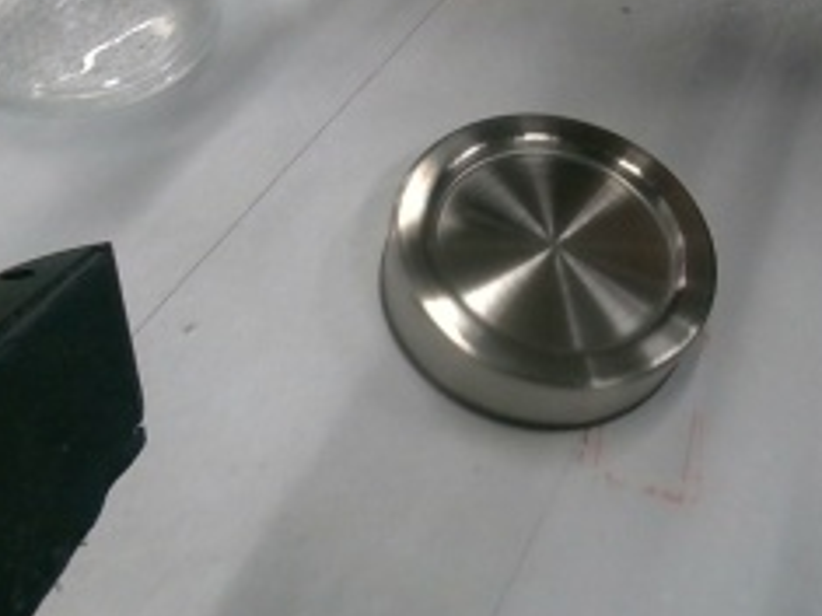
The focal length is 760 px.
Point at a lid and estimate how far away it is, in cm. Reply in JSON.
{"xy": [550, 267], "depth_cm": 15.9}
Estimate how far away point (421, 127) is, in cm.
19.5
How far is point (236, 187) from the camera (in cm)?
17.7
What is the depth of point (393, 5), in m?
0.22
